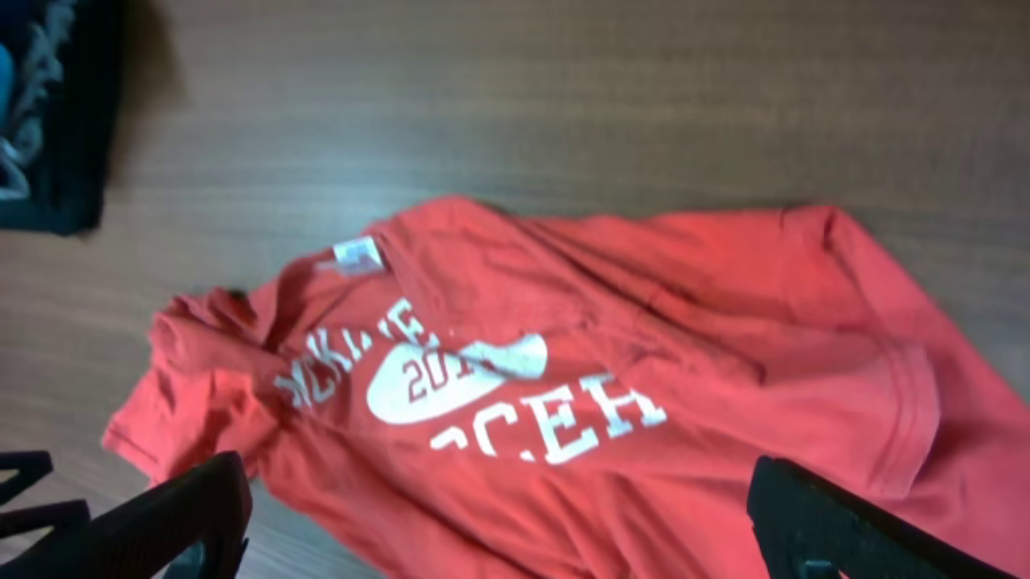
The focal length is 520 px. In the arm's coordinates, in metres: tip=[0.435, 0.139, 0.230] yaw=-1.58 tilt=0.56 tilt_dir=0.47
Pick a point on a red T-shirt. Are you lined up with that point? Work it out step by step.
Red T-shirt: at (509, 401)
Going straight down, the gripper lands at: (619, 365)
Offset right in the picture ≈ -0.069 m
Offset up in the picture ≈ -0.024 m
Picture right, in the arm's axes = (cos(yaw), sin(yaw)) = (cos(-1.58), sin(-1.58)) = (-0.009, -1.000)
Picture up, in the arm's axes = (-sin(yaw), cos(yaw)) = (1.000, -0.009)
Move = offset right × picture right + offset up × picture up = -0.069 × (-0.009, -1.000) + (-0.024) × (1.000, -0.009) = (-0.023, 0.069) m
New position = tip + move = (0.435, 0.139) + (-0.023, 0.069) = (0.412, 0.208) m
Length of the move = √((-0.023)² + 0.069²) = 0.073 m
Lined up (within 0.02 m)? 0.073 ≥ 0.02, so no
